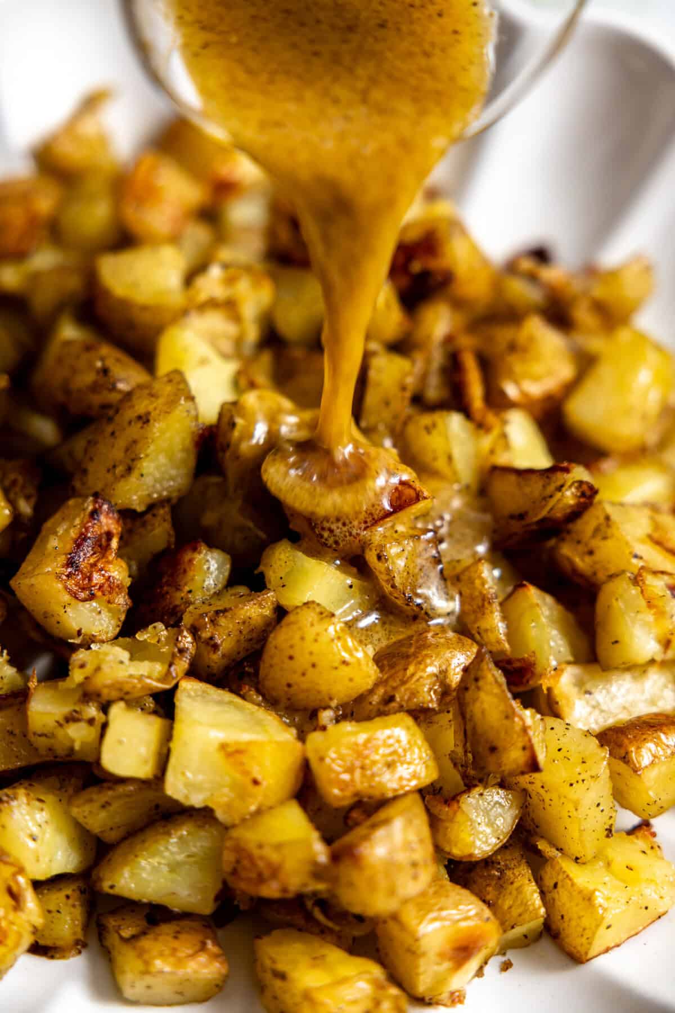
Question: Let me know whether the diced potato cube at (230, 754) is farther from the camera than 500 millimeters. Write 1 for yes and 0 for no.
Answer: 0

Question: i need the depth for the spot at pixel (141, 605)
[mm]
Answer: approx. 289 millimeters

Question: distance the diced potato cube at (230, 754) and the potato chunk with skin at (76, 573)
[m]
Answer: approx. 0.046 meters

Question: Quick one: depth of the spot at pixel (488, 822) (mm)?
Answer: approx. 265 millimeters

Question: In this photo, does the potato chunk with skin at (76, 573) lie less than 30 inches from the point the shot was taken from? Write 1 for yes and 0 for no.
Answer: 1

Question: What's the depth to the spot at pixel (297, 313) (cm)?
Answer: approx. 35.5 centimeters

